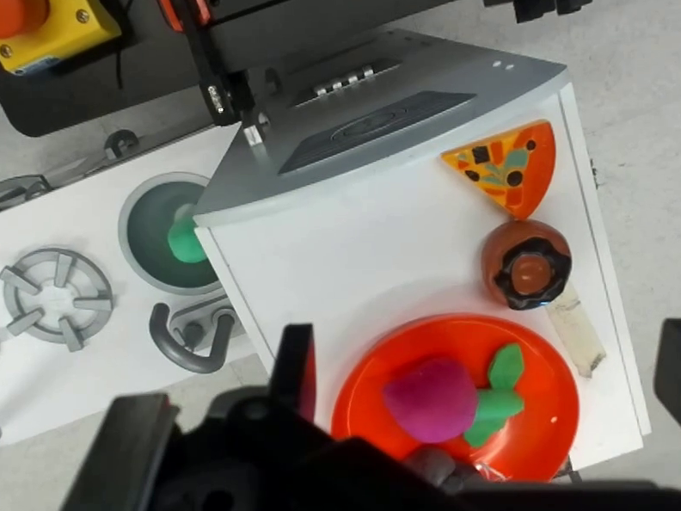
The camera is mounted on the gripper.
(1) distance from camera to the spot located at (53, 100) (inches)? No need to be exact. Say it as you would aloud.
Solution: Nineteen inches
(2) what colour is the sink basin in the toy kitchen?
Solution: The sink basin is grey.
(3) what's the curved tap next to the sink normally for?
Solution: A tap is normally used to run water into the sink, though this one looks like a toy.
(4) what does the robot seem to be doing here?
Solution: It seems to be handling toy food around a round dish on a toy kitchen surface.
